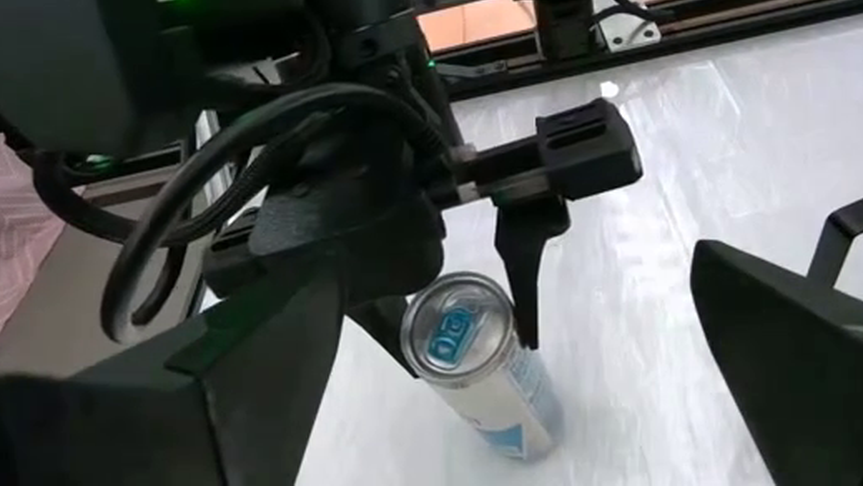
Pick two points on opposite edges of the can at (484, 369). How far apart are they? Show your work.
Actual span ≈ 4.3 cm
Endpoints: (440, 393), (527, 348)
Apparent span = √((527 − 440)² + (393 − 348)²) = 98 px
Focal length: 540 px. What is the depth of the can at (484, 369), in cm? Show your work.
Depth = focal length × actual span ÷ apparent span = 540 × 4.3 ÷ 98 = 23.7 cm
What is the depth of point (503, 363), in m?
0.228
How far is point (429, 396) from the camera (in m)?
0.363
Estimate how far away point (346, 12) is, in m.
0.179
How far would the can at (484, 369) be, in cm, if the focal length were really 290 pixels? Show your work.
Depth = focal length × actual span ÷ apparent span = 290 × 4.3 ÷ 98 = 12.7 cm
